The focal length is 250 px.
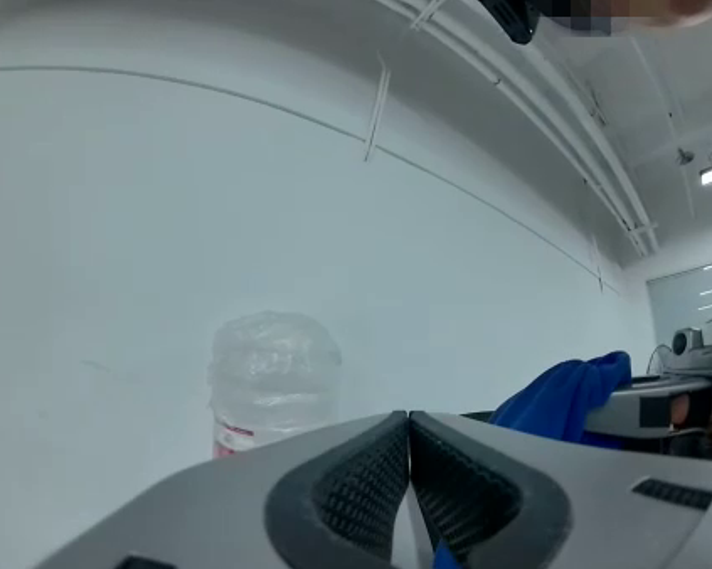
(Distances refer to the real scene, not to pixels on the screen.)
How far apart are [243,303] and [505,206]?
4.372ft

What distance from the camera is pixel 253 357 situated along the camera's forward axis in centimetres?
39.6

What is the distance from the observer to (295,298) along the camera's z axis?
682 mm

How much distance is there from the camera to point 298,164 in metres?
0.79

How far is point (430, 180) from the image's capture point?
1.01m

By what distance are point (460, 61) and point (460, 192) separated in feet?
4.74

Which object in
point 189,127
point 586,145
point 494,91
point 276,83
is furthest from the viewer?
point 494,91

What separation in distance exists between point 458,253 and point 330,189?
55.1 cm

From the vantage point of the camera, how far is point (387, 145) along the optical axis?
96.1cm

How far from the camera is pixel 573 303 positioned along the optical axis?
130.5 centimetres

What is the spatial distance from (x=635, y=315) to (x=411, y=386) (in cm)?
337.0

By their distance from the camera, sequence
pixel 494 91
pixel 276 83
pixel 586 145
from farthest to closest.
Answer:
1. pixel 494 91
2. pixel 586 145
3. pixel 276 83

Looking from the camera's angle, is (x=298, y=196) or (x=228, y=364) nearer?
(x=228, y=364)

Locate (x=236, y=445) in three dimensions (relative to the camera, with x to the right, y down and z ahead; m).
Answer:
(-0.199, 0.253, 0.359)

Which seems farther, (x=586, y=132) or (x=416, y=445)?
(x=586, y=132)

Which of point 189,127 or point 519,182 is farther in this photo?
point 519,182

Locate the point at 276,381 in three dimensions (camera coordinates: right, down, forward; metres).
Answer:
(-0.129, 0.152, 0.390)

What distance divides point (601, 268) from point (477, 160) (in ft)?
6.11

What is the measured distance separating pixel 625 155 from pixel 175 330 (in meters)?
3.51

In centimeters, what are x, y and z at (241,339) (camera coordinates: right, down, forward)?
(-19.0, 8.9, 40.9)

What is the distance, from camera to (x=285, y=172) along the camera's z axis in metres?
0.77

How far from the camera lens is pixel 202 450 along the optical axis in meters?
0.50

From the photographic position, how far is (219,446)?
367 millimetres
